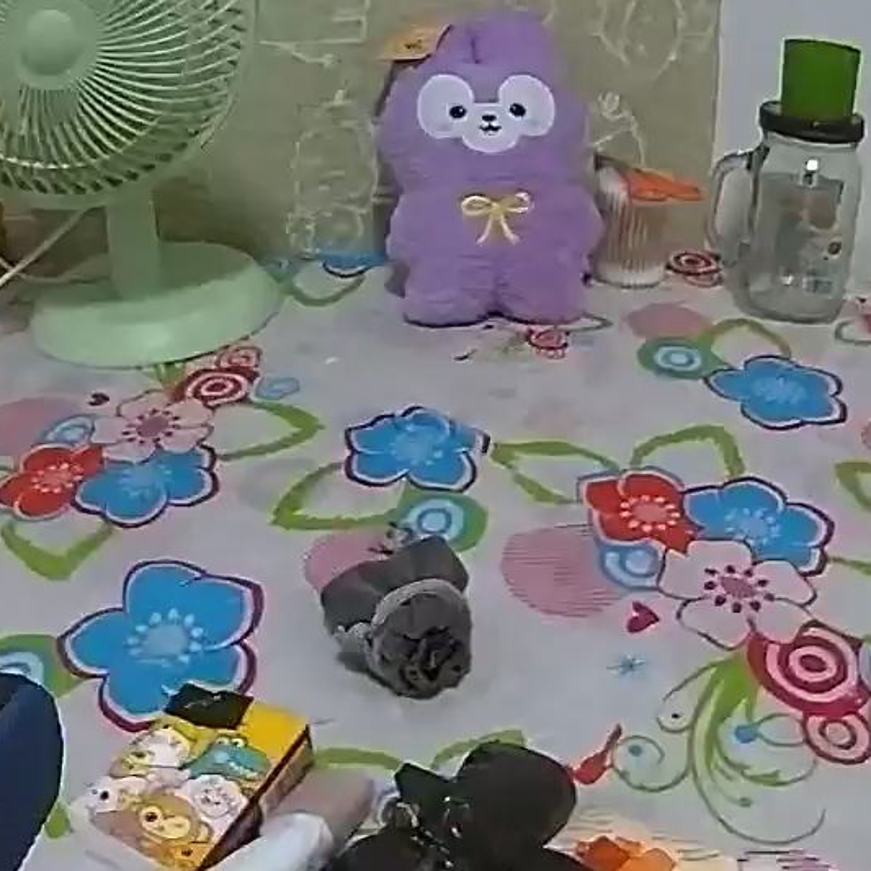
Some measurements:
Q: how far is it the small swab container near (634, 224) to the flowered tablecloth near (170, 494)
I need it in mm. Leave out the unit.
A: 378
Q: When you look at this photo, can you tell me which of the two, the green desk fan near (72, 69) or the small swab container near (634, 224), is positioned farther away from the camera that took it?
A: small swab container
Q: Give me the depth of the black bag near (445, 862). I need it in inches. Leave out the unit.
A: 10.3
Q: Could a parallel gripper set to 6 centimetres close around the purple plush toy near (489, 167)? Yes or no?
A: No
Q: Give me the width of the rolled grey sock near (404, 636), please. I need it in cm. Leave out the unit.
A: 5.2
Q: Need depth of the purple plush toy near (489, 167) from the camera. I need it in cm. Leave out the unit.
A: 63.2
